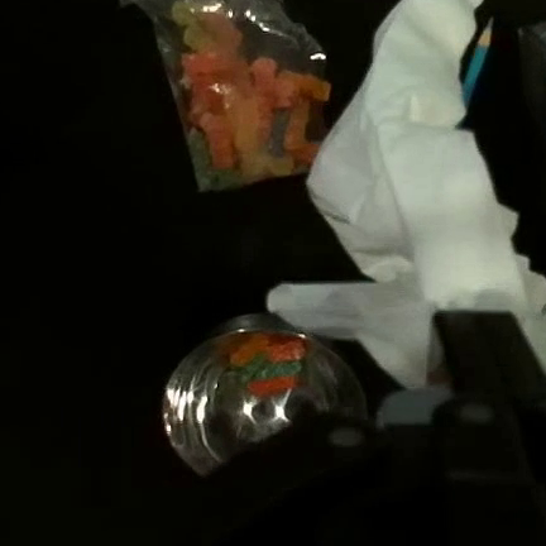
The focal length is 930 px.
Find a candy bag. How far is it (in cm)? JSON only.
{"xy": [245, 58], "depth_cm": 49.1}
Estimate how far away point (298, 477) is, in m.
0.111
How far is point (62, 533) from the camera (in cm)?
67.3
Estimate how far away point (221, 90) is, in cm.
50.0
